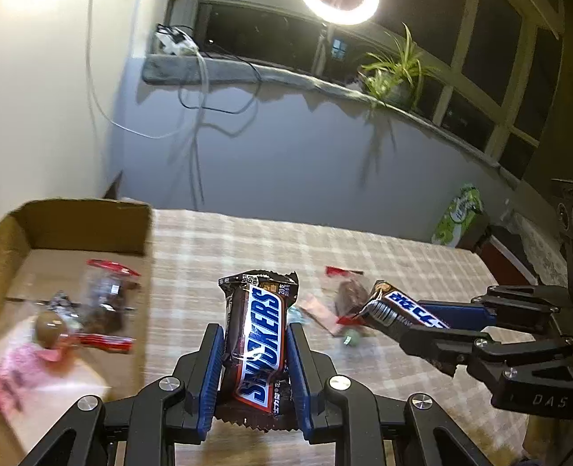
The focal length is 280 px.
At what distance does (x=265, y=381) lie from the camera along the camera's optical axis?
0.313 ft

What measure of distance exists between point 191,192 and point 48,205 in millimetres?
556

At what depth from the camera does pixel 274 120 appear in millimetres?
677

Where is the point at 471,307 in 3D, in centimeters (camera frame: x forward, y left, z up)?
(14.0, -11.9, -4.3)

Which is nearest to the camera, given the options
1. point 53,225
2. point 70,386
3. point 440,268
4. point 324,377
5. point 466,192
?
point 324,377

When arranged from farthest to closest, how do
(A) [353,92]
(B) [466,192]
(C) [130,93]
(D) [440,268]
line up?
1. (B) [466,192]
2. (A) [353,92]
3. (C) [130,93]
4. (D) [440,268]

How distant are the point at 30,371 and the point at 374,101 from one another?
82.4 cm

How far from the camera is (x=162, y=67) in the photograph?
20.65 inches

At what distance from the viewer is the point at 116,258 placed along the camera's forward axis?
245mm

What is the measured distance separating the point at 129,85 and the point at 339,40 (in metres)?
0.907

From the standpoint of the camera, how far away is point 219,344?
9.9 centimetres

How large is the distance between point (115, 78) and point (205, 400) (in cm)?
65.9

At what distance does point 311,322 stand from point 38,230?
31.0cm

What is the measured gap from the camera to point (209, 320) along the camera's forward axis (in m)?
0.227

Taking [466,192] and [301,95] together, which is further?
[466,192]

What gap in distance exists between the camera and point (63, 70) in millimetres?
250

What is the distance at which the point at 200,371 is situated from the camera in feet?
0.258

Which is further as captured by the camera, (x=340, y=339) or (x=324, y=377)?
(x=340, y=339)

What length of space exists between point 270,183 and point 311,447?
696 millimetres

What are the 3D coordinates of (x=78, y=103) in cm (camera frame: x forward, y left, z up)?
(33.2, 34.2, 23.6)

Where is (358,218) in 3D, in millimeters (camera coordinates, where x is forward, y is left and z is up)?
(917, -245, 51)

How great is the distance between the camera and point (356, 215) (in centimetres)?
90.7
